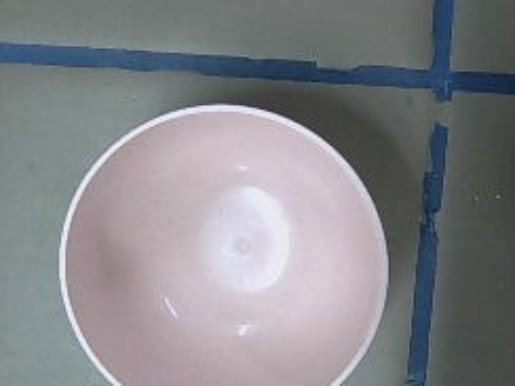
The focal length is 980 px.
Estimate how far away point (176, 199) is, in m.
0.497
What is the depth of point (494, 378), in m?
0.511
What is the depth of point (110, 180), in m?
0.468
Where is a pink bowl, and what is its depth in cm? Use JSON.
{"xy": [226, 256], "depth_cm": 50.5}
